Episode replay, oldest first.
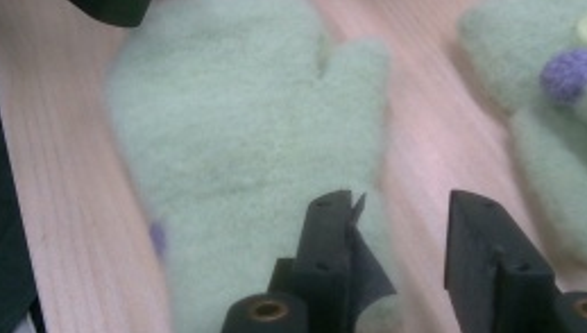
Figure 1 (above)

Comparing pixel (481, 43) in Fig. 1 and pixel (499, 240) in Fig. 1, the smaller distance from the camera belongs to pixel (499, 240) in Fig. 1.
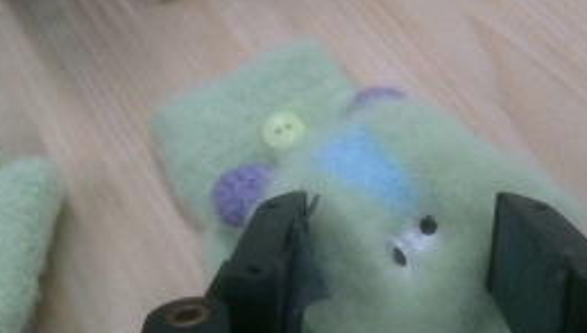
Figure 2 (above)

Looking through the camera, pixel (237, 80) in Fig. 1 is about 148 mm away.
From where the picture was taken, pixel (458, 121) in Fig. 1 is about 151 mm away.
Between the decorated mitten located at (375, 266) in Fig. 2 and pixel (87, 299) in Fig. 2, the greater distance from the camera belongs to pixel (87, 299) in Fig. 2.
